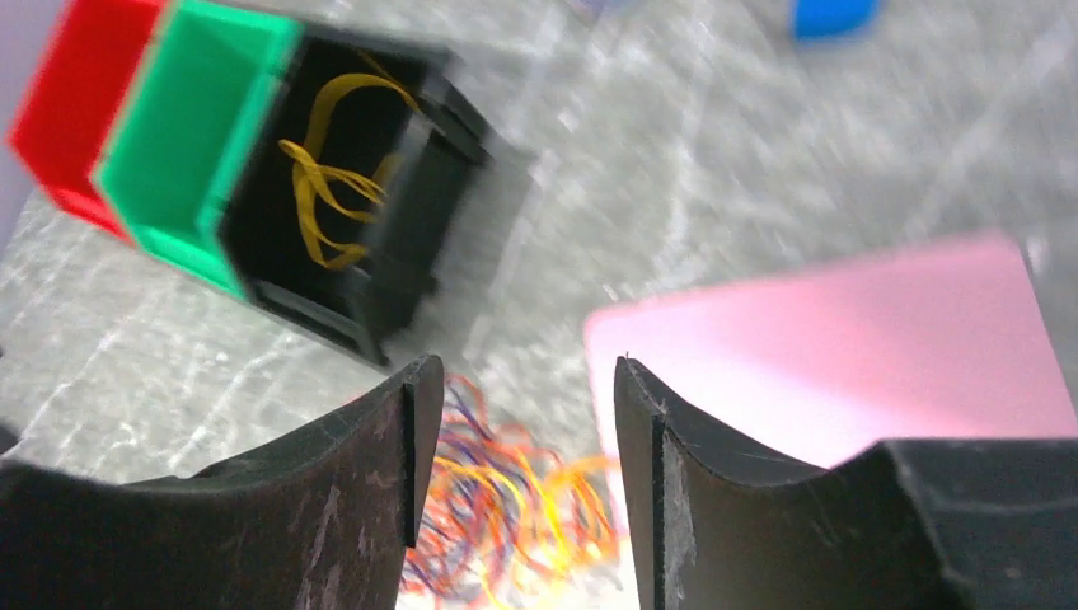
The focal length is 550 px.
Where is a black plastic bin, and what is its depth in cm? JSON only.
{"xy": [354, 304], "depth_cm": 29.8}
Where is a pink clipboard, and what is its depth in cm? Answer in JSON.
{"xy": [885, 346], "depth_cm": 27.4}
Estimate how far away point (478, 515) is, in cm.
32.8
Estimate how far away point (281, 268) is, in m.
0.38
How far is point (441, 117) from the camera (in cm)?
30.4
